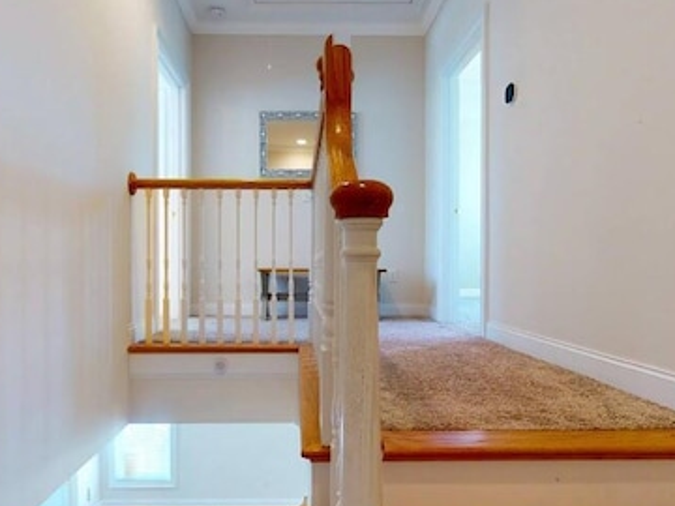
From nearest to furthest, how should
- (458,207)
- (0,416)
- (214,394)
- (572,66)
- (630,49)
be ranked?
(0,416)
(630,49)
(572,66)
(214,394)
(458,207)

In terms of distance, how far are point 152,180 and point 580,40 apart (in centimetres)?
212

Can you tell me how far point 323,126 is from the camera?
141cm

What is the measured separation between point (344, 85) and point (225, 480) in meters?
5.26

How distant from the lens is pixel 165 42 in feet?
12.7

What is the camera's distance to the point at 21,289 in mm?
1723

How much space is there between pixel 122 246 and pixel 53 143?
3.09 ft

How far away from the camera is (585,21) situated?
7.71ft

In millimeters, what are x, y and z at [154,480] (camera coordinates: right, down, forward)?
(-1847, 2295, 5546)

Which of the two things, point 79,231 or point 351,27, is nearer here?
point 79,231

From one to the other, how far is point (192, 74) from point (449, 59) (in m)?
2.15

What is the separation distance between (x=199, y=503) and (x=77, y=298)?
13.4 feet

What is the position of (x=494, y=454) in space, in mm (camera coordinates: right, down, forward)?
(375, 488, 1385)

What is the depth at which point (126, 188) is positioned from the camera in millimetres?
2917

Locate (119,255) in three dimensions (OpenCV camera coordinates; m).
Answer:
(-1.10, 0.02, 2.77)

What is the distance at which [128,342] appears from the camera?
2.90m

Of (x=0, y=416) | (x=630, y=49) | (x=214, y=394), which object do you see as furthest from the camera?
(x=214, y=394)

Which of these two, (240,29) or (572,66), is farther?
(240,29)

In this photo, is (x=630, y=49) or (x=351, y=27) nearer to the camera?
(x=630, y=49)

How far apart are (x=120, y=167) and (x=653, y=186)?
7.60 feet

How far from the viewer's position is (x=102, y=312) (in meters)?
2.50

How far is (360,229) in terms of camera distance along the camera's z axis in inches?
37.5

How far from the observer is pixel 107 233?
2593mm
